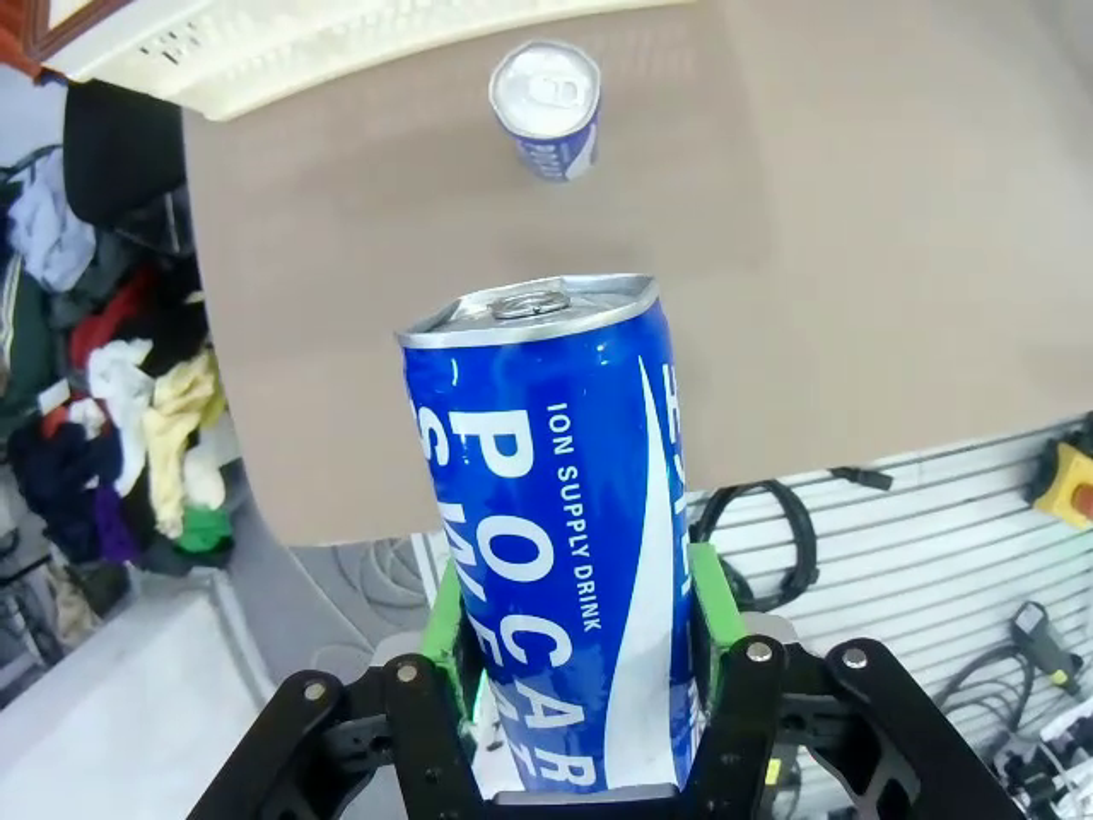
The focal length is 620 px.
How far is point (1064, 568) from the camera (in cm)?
57.2
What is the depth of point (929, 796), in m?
0.067
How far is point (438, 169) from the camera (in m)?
0.396
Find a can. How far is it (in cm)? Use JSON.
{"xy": [540, 383], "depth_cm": 9.6}
